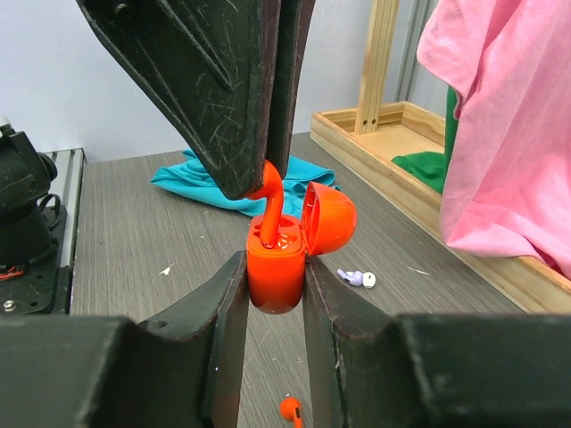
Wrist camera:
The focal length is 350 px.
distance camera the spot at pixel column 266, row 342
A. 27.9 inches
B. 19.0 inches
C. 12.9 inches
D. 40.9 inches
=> C.
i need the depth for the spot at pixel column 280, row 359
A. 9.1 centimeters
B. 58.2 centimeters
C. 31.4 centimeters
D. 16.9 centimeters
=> C.
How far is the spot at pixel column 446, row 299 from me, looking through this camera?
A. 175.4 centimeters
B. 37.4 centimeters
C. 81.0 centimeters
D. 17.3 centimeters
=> B.
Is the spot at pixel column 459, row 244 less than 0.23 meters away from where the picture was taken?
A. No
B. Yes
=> A.
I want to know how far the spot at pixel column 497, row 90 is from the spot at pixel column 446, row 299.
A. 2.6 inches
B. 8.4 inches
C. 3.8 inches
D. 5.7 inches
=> B.
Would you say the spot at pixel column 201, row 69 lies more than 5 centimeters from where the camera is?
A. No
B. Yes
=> B.
